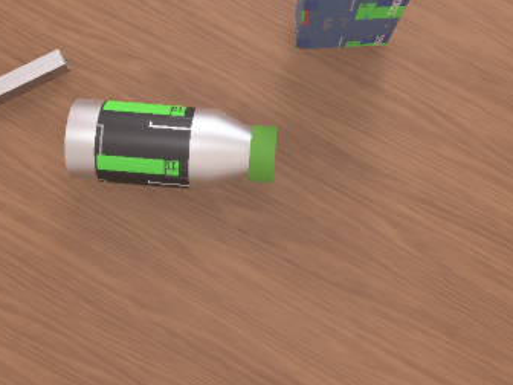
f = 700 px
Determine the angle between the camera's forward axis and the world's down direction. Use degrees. 9
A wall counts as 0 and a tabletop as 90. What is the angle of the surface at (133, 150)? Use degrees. 69
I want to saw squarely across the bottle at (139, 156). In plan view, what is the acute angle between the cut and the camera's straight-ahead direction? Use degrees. 5
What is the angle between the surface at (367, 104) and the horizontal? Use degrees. 0
